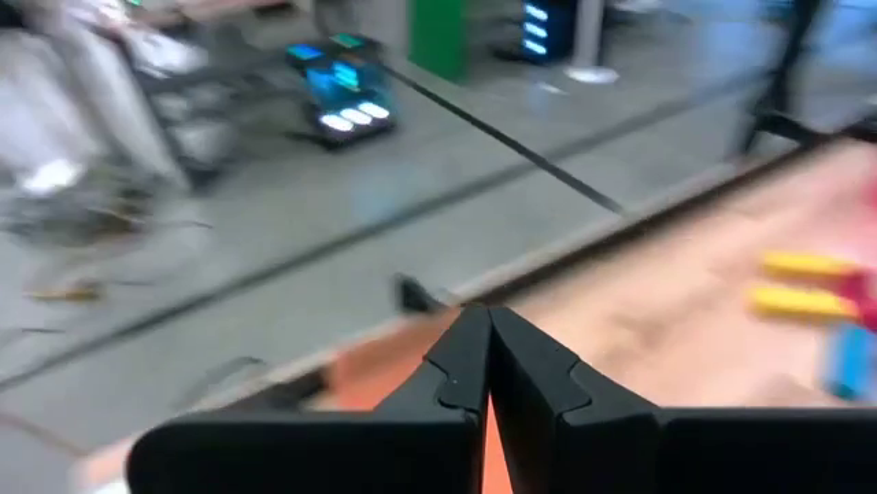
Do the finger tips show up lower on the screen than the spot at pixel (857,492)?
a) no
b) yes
a
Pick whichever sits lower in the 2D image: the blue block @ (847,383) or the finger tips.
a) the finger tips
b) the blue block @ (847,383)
b
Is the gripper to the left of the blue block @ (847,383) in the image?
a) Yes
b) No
a
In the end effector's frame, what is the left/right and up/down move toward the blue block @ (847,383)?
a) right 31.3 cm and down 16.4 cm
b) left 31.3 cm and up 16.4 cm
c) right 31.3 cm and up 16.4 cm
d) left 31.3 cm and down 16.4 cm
a
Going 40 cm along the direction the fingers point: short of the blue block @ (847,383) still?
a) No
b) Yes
a
